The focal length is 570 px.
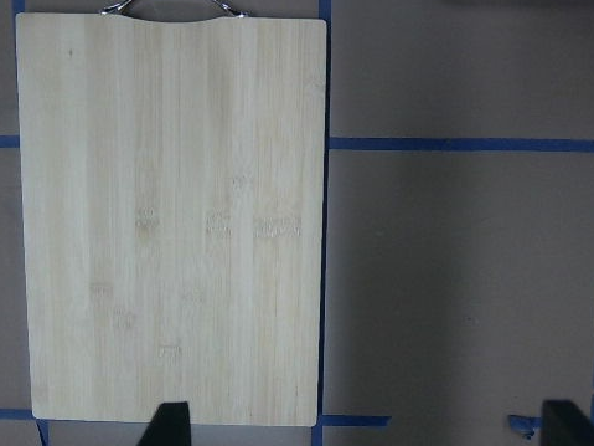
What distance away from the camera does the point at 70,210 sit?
47.5 centimetres

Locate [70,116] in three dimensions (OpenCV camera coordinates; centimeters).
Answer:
(-18.0, -8.5, 46.2)

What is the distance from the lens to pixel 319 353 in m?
0.494

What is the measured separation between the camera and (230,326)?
1.592 feet

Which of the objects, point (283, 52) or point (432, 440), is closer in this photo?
point (283, 52)

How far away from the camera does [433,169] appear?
18.28 inches

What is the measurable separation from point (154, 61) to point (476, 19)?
0.835 ft

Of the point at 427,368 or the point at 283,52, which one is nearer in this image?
the point at 283,52

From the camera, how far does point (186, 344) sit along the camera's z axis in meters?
0.490

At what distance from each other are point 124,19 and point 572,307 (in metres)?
0.431

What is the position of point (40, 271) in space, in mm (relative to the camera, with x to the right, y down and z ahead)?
(-213, 40, 486)

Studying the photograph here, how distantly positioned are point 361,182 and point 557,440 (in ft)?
1.133

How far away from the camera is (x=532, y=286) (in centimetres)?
47.5

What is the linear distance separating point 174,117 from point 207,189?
0.205 ft

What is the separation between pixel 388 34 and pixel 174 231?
234mm

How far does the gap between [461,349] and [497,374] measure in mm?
38

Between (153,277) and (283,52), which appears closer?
(283,52)

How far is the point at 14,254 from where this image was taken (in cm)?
49.2

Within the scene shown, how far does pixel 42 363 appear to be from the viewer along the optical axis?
1.640 ft

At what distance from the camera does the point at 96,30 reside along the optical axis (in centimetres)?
45.0

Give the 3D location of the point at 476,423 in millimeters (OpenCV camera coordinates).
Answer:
(156, 174, 499)
